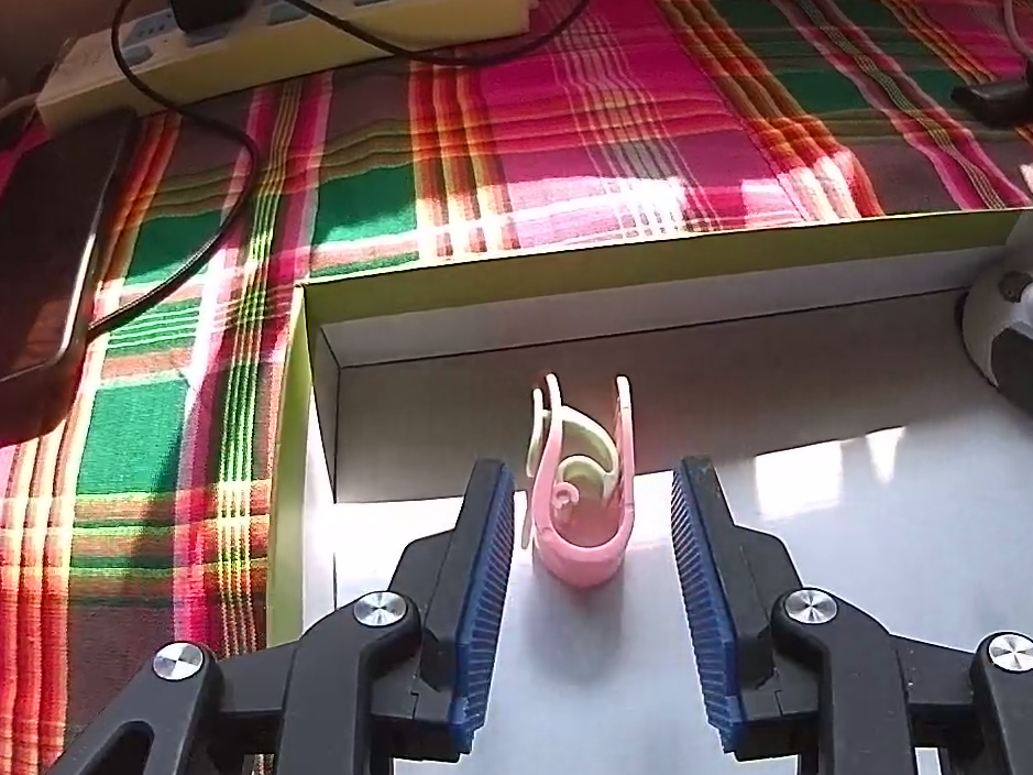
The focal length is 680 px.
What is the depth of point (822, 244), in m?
0.17
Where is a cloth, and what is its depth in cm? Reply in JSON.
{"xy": [727, 86], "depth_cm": 27.5}
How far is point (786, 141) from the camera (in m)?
0.25
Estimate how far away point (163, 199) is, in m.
0.23
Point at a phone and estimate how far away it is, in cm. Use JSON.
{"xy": [6, 370], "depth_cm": 15.8}
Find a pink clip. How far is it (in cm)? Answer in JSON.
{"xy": [580, 533], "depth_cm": 13.6}
